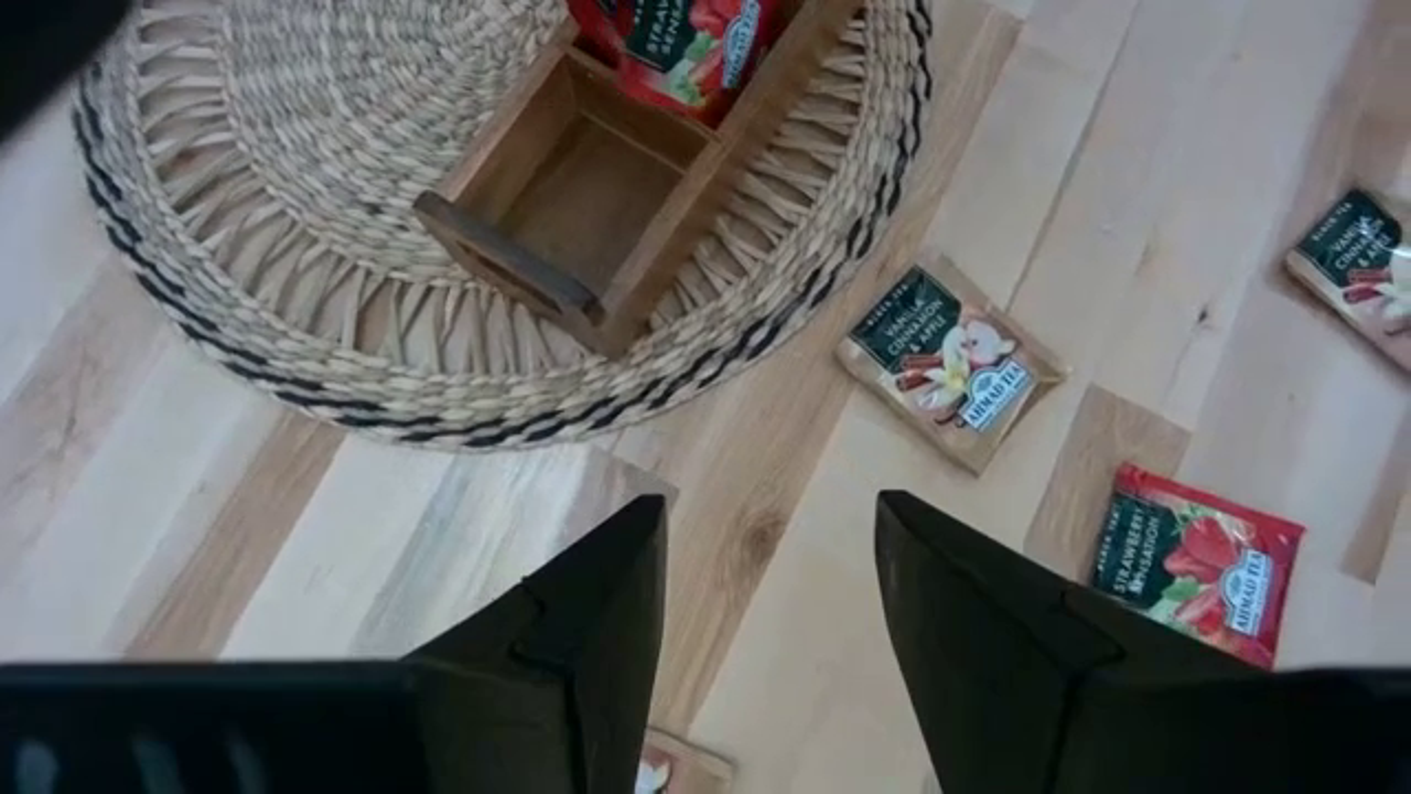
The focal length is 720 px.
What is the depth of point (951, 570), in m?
0.078
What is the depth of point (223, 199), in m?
0.297
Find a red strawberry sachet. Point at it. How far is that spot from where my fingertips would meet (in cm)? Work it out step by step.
Where the fingertips would meet: at (775, 529), depth ≈ 11.0 cm
Red strawberry sachet: at (1198, 552), depth ≈ 28.0 cm
Forward = object depth - fingertip depth = 28.0 - 11.0 = 17.0 cm
Right of the fingertips ≈ 18.3 cm
Down from the fingertips ≈ 4.0 cm
Straight-line distance = √(forward² + right² + down²) = √(17.0² + 18.3² + 4.0²) = 25.3 cm
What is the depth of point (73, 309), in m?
0.293
